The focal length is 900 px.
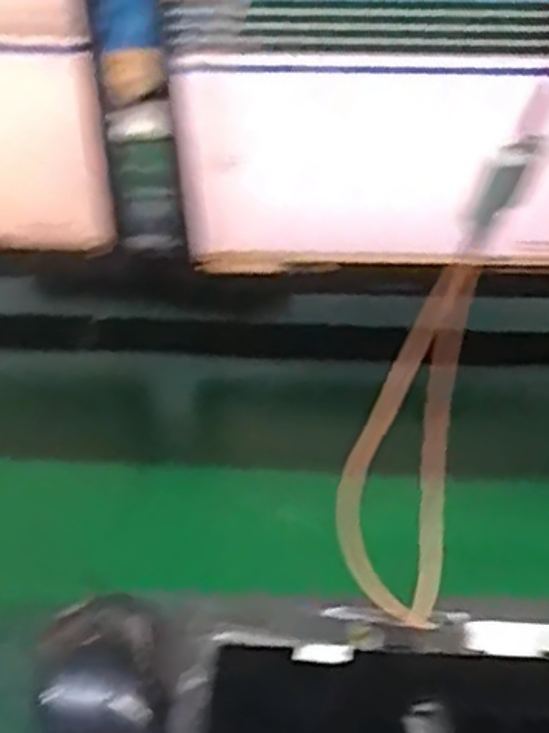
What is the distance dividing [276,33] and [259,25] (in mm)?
14

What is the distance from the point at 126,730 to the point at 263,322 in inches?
18.87

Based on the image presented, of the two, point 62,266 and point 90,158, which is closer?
point 90,158

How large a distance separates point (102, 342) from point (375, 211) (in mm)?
270

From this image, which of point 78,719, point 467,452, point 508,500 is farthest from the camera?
point 467,452

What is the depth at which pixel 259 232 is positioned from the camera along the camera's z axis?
764 millimetres

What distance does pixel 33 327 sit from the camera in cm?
88.4

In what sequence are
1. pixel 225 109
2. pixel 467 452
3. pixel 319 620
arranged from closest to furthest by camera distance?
pixel 319 620 < pixel 225 109 < pixel 467 452

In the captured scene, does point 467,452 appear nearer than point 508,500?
No

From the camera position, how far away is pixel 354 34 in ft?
2.237

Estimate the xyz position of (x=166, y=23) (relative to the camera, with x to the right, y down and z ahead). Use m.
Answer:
(-0.074, -0.237, 0.656)

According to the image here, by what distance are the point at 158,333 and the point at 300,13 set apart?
306mm

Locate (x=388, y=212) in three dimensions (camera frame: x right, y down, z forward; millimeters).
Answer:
(97, -129, 772)

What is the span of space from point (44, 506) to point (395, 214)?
0.372 m

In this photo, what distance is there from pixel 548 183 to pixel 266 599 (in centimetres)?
40.1

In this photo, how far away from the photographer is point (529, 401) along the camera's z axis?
802 millimetres

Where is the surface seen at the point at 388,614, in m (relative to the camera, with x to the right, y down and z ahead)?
(0.066, 0.143, 0.508)

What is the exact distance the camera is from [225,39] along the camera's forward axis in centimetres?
67.5

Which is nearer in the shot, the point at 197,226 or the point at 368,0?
the point at 368,0

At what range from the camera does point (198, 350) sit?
0.846m

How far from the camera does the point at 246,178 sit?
0.742 metres

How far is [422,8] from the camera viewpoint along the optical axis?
0.668 m

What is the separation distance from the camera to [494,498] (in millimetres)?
633
